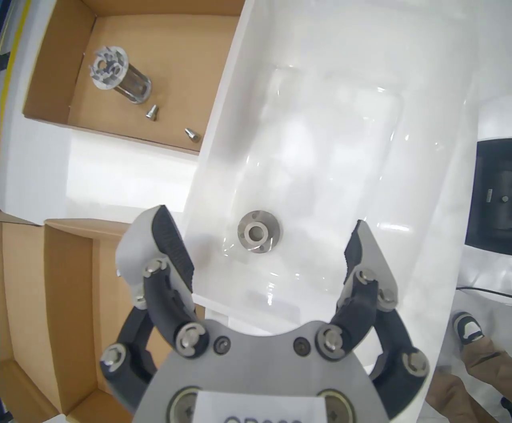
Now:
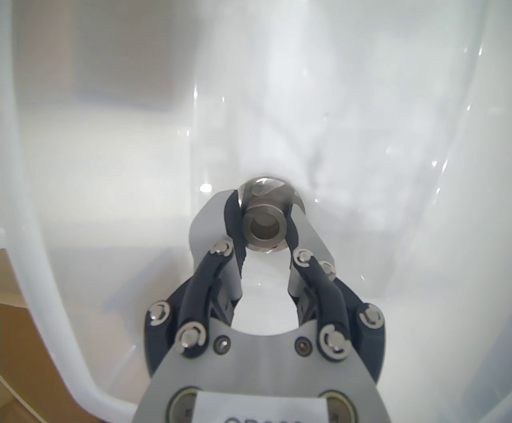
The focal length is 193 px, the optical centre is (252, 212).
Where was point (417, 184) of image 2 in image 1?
[353, 222]
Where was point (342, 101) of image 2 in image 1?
[314, 175]
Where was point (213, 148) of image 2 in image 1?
[248, 187]
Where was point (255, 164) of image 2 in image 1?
[268, 198]
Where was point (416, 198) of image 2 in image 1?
[354, 230]
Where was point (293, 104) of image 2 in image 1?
[291, 173]
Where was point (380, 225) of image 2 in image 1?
[333, 243]
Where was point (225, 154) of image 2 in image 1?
[254, 190]
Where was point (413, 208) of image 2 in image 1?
[352, 235]
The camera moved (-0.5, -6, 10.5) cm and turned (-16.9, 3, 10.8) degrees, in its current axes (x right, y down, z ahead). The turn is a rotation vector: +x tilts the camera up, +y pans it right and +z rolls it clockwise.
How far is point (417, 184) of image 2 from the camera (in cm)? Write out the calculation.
In image 1: (353, 222)
Lens distortion: too large to triangulate
Depth by eye ≈ 12.2 cm
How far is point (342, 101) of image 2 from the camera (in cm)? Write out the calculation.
In image 1: (314, 175)
Lens distortion: small
Without the rotation = (314, 175) rotated by (16.9, -3, -10.8) degrees = (295, 100)
Shift in x = 295 - 342 = -47 px
Pixels from centre = 295 - 252 = 43 px
Depth = (focal length · move right - pixels from centre · move ahead) / shift = (193 · (-0.5) - 43 · 10.5) / (-47) = (-96.5 - 451.5) / (-47) = -548 / (-47) = 11.7 cm
